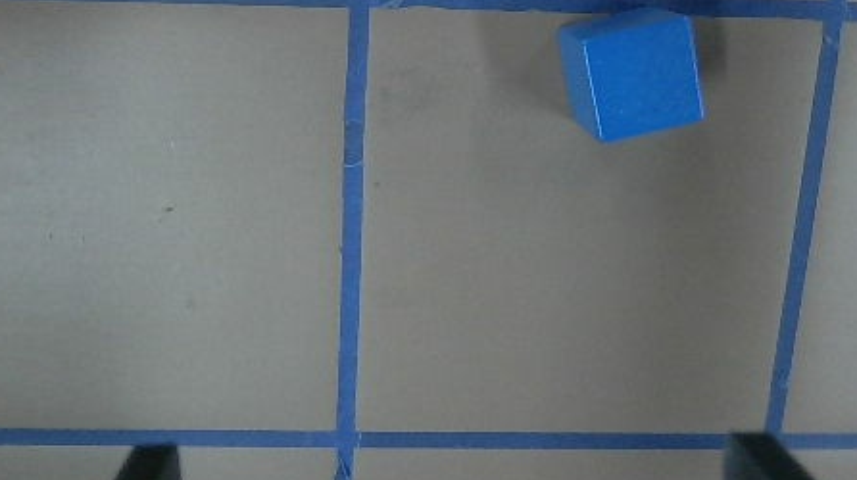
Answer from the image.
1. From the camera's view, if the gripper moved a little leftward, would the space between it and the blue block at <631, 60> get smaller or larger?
Larger.
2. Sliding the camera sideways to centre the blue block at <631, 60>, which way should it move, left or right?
Right.
